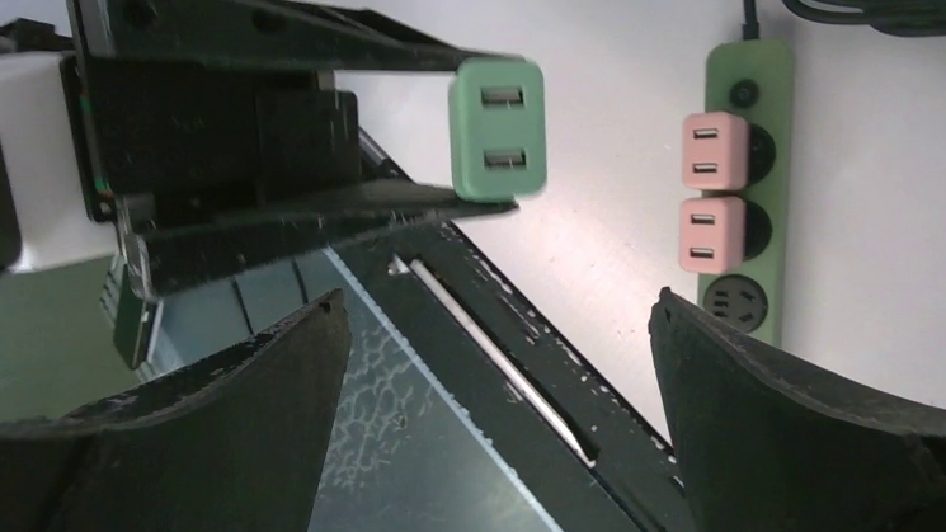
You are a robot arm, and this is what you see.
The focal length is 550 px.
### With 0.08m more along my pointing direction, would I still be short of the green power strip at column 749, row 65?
yes

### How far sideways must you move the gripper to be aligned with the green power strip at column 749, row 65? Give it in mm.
143mm to the right

